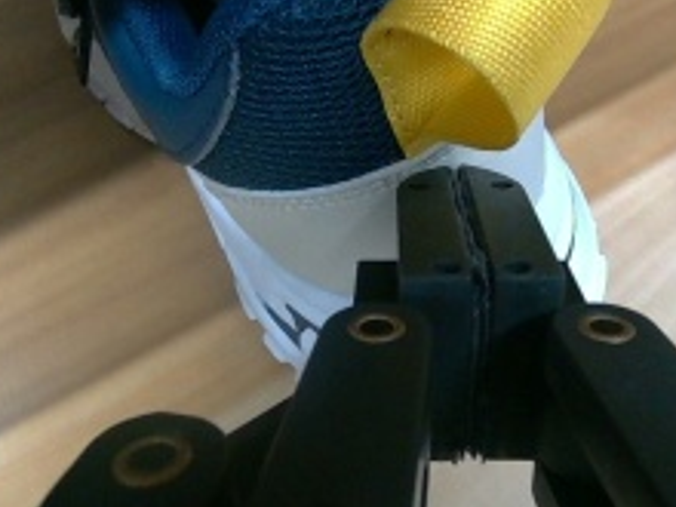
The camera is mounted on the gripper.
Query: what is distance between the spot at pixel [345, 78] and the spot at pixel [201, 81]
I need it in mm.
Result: Roughly 31 mm
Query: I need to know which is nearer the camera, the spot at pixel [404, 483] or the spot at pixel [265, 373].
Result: The spot at pixel [404, 483]
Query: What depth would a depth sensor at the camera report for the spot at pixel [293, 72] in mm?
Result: Roughly 113 mm
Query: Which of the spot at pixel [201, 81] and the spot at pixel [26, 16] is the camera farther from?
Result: The spot at pixel [26, 16]
